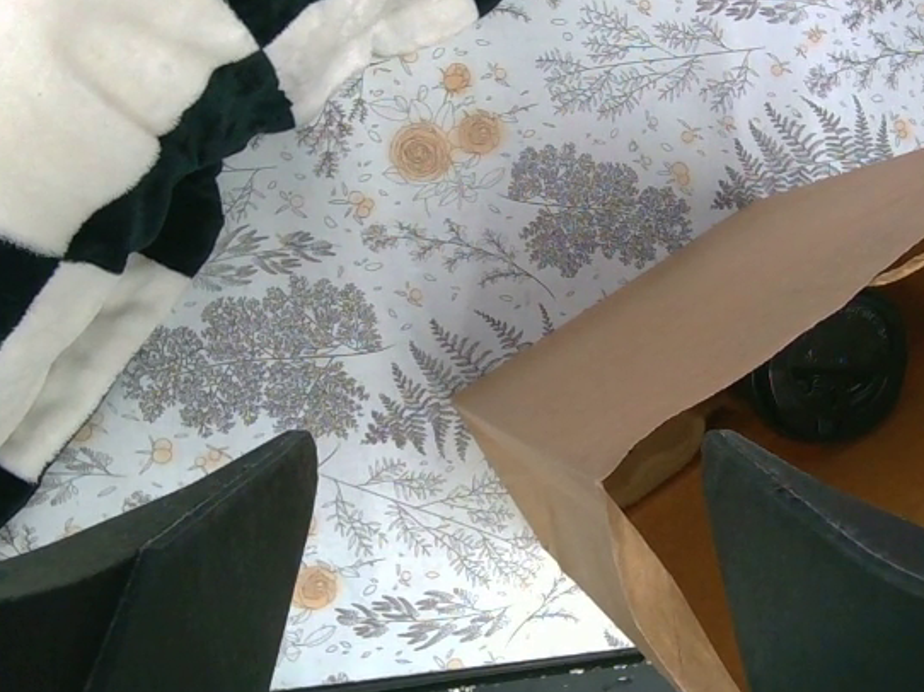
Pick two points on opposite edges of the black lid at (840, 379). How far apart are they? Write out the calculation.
True span ~ 8.4 cm
Endpoints: (774, 426), (905, 334)
Span in pixels = sqrt((905 - 774)**2 + (426 - 334)**2) = 160 px
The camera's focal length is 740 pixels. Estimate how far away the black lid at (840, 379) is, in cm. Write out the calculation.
Distance = focal length * true span / span in pixels = 740 * 8.4 / 160 = 38.9 cm
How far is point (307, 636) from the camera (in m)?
0.452
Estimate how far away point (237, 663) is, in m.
0.107
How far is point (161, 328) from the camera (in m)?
0.442
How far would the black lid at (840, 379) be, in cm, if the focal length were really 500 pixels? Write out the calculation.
Distance = focal length * true span / span in pixels = 500 * 8.4 / 160 = 26.2 cm
